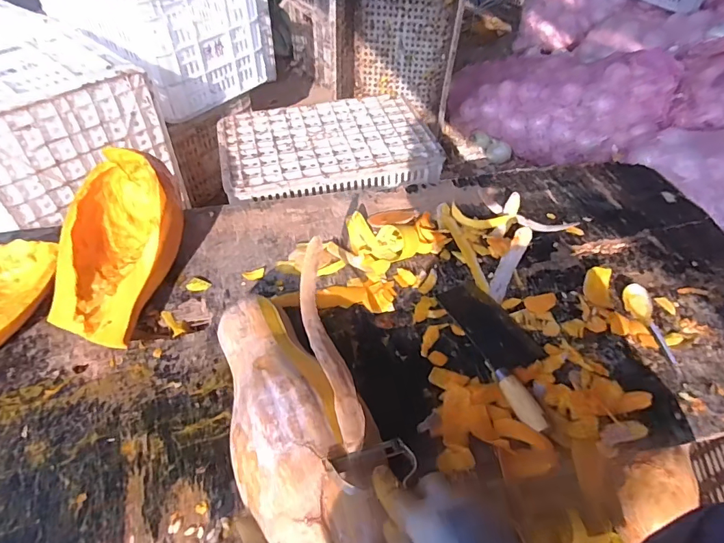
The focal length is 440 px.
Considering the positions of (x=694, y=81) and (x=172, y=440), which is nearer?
(x=172, y=440)

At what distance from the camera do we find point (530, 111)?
1395mm

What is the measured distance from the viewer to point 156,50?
103.6 centimetres

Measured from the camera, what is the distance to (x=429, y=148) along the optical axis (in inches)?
41.55

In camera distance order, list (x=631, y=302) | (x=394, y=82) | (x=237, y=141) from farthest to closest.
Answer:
(x=394, y=82) → (x=237, y=141) → (x=631, y=302)

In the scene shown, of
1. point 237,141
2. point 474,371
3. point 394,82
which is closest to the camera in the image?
point 474,371

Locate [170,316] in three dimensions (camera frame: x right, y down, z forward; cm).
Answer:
(-30.8, 7.3, 70.4)

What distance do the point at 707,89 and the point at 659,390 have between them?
114.2 cm

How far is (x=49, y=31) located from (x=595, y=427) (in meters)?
1.25

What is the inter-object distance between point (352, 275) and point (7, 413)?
524 mm

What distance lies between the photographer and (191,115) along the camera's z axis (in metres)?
1.19

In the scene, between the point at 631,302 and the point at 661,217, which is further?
the point at 661,217

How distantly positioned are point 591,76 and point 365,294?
117.6 cm

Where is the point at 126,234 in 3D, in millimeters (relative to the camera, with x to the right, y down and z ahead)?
(-419, -67, 781)

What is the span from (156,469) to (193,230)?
0.45 m

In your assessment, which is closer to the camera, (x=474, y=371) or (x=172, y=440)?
(x=172, y=440)

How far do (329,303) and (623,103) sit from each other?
1.15 meters

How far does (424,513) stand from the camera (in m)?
0.33

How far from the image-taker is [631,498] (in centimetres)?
69.3

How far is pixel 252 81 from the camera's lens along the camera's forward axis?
1279 mm

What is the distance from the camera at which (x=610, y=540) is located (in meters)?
0.72

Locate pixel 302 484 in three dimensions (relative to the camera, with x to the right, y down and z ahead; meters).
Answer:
(-0.054, 0.191, 0.392)

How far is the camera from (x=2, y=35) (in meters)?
0.91
